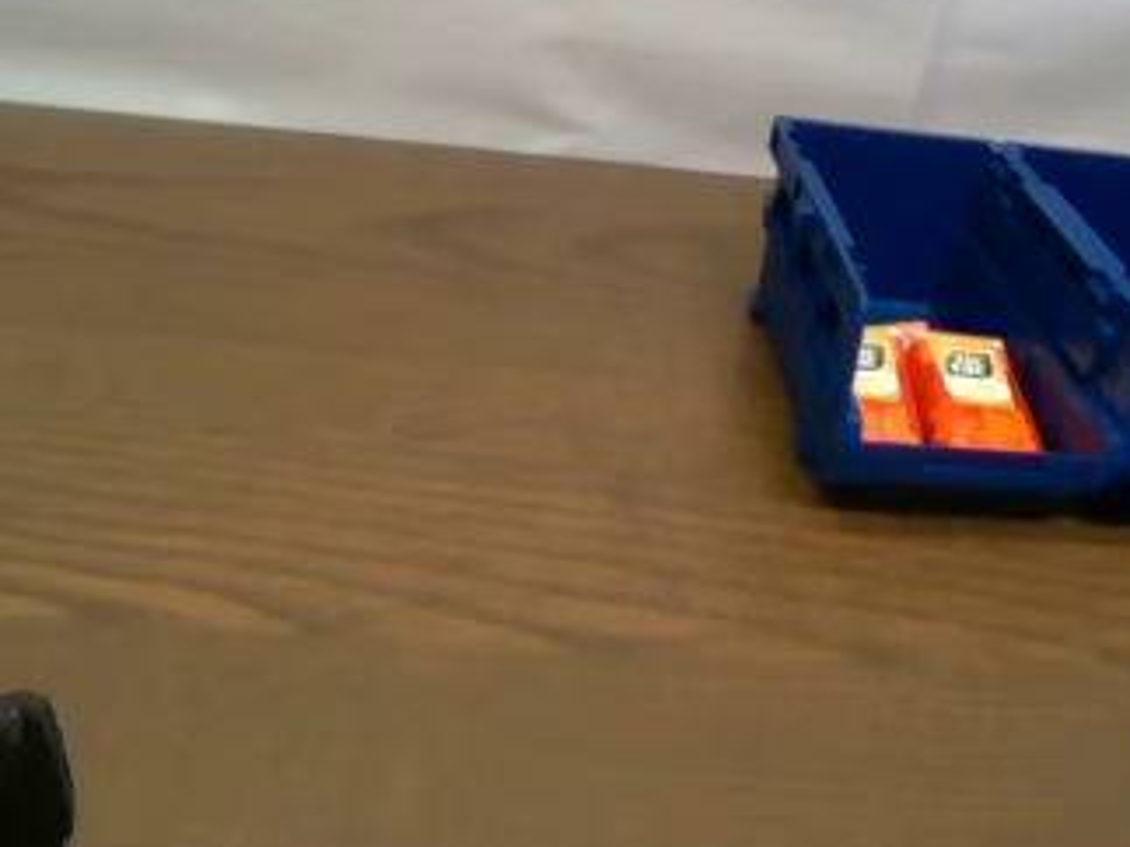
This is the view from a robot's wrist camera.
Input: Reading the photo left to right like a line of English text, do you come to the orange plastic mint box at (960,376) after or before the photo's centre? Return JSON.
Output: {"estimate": "after"}
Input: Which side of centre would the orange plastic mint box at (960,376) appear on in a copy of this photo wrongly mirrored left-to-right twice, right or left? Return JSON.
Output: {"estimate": "right"}
